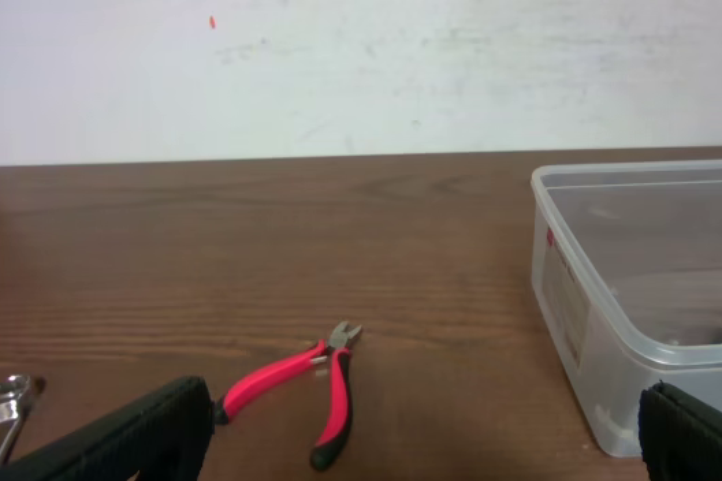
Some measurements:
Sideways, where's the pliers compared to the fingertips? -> Left: 0.095m.
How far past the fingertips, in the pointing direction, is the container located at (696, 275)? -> Roughly 0.255m.
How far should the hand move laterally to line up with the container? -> Right: 0.227m.
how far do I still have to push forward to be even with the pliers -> Roughly 0.155m.
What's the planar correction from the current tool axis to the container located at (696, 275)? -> Right: 0.227m and down: 0.114m.
